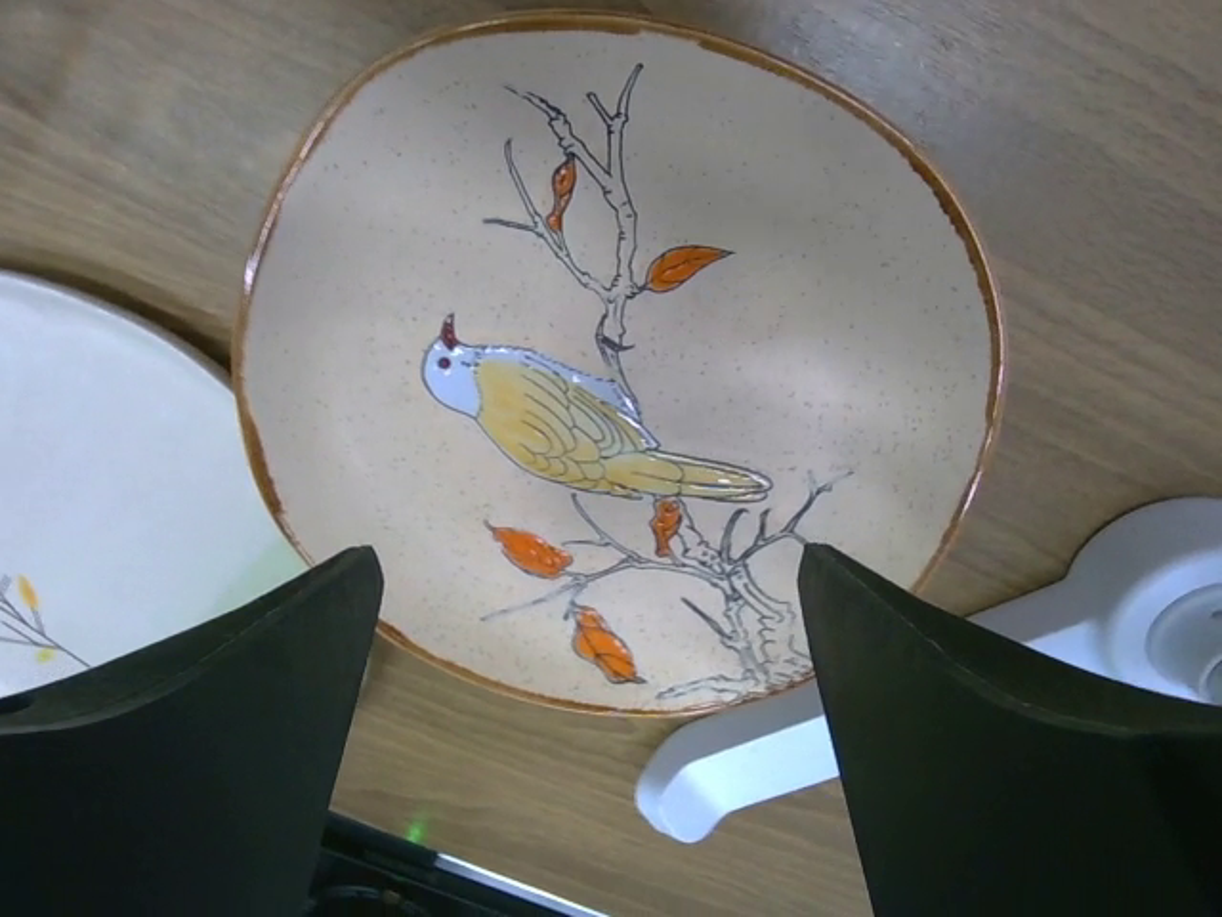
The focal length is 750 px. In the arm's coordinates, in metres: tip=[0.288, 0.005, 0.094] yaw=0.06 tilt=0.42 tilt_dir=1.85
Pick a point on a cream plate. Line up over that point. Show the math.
Cream plate: pixel (715, 354)
Where the gripper would land: (619, 421)
Offset right in the image ~ 0.026 m
Offset up in the image ~ 0.020 m
Image right, in the arm's axes = (cos(yaw), sin(yaw)) = (cos(0.06), sin(0.06)) = (0.998, 0.060)
Image up, in the arm's axes = (-sin(yaw), cos(yaw)) = (-0.060, 0.998)
Move = offset right * image right + offset up * image up = 0.026 * (0.998, 0.060) + 0.020 * (-0.060, 0.998) = (0.025, 0.022) m
Goal = tip + move = (0.288, 0.005) + (0.025, 0.022) = (0.313, 0.027) m
Distance to move = sqrt(0.025**2 + 0.022**2) = 0.033 m
Already lined up (within 0.02 m)? 0.033 >= 0.02, so no
